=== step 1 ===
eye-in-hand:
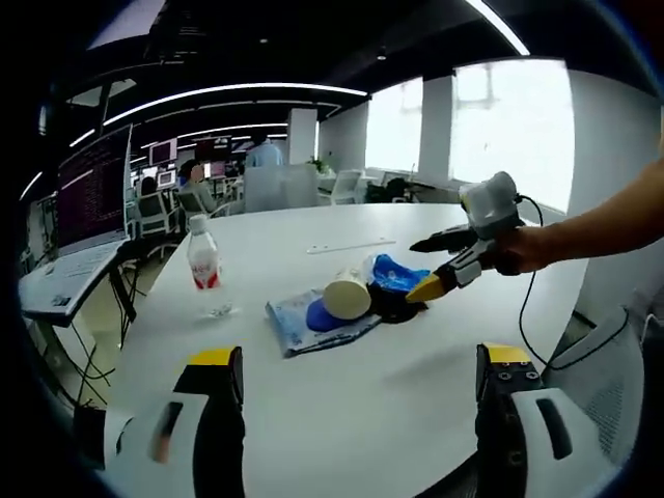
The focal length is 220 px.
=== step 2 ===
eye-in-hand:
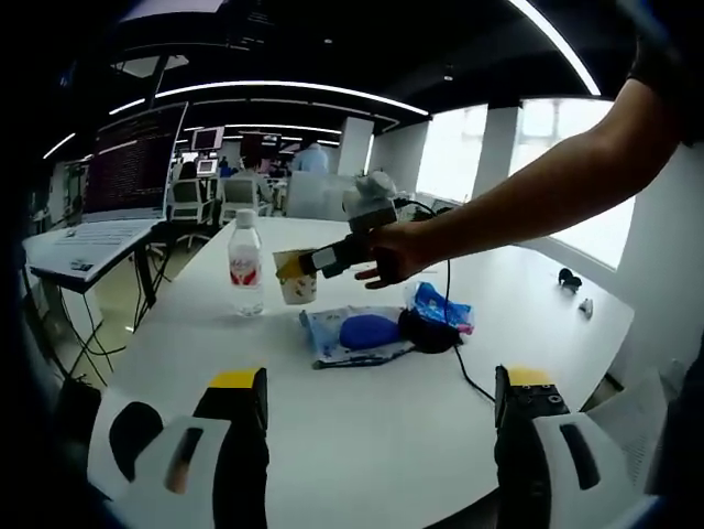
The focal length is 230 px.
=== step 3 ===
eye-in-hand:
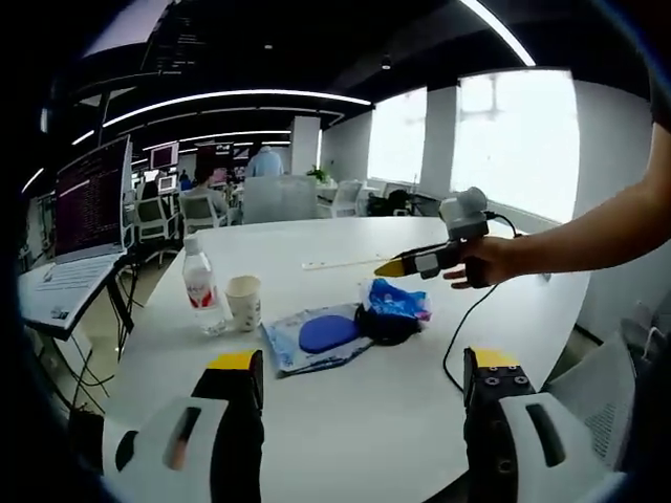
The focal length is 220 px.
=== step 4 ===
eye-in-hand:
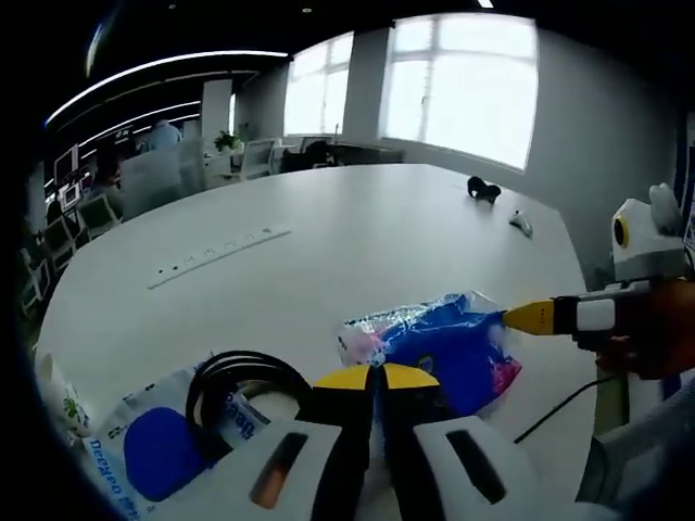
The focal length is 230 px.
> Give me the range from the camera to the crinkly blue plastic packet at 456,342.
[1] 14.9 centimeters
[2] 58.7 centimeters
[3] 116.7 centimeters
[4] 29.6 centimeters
1
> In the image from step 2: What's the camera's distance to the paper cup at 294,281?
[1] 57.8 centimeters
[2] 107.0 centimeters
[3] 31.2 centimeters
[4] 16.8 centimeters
3
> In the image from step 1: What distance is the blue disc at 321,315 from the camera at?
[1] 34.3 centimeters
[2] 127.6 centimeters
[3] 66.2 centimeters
1
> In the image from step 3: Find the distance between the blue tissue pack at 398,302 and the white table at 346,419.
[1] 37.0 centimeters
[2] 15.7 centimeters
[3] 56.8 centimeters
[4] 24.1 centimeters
4
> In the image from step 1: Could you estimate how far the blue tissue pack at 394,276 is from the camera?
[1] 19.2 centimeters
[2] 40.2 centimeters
2
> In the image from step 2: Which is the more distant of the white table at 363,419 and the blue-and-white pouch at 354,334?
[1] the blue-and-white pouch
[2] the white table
1
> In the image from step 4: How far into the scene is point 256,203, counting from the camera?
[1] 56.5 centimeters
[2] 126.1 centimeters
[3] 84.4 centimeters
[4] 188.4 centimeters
1
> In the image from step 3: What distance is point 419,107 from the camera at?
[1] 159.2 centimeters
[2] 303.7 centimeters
2
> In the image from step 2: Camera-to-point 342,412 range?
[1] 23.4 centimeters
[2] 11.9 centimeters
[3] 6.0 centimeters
1
